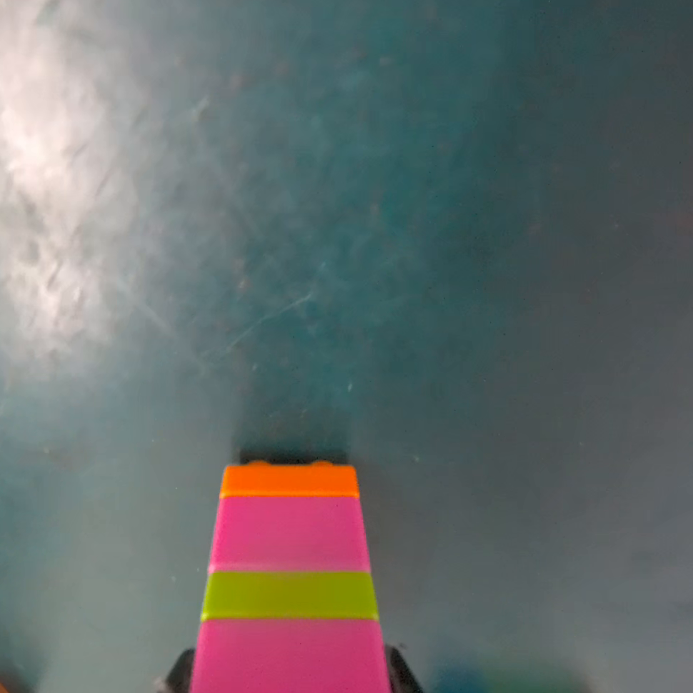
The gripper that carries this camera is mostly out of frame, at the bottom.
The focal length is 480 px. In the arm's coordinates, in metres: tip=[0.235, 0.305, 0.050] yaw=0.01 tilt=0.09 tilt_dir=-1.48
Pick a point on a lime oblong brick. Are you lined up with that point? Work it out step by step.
Lime oblong brick: pixel (244, 593)
Spot straight below the gripper: (283, 676)
Gap right in the image ≈ -0.007 m
Gap up in the image ≈ 0.019 m
Image right, in the arm's axes = (cos(yaw), sin(yaw)) = (cos(0.01), sin(0.01)) = (1.000, 0.010)
Image up, in the arm's axes = (-sin(yaw), cos(yaw)) = (-0.010, 1.000)
Move = gap right · image right + gap up · image up = -0.007 · (1.000, 0.010) + 0.019 · (-0.010, 1.000) = (-0.007, 0.019) m
Goal = tip + move = (0.235, 0.305) + (-0.007, 0.019) = (0.228, 0.324) m
Distance to move = √((-0.007)² + 0.019²) = 0.02025 m
Lined up (within 0.02 m)? 0.02025 ≥ 0.02, so no
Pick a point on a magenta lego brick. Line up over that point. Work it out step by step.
Magenta lego brick: pixel (273, 533)
Spot straight below the gripper: (283, 676)
Gap right in the image ≈ -0.002 m
Gap up in the image ≈ 0.019 m
Image right, in the arm's axes = (cos(yaw), sin(yaw)) = (cos(0.01), sin(0.01)) = (1.000, 0.010)
Image up, in the arm's axes = (-sin(yaw), cos(yaw)) = (-0.010, 1.000)
Move = gap right · image right + gap up · image up = -0.002 · (1.000, 0.010) + 0.019 · (-0.010, 1.000) = (-0.002, 0.019) m
Goal = tip + move = (0.235, 0.305) + (-0.002, 0.019) = (0.233, 0.324) m
Distance to move = √((-0.002)² + 0.019²) = 0.019 m
Lined up before moving (within 0.02 m)? 0.019 < 0.02, so yes
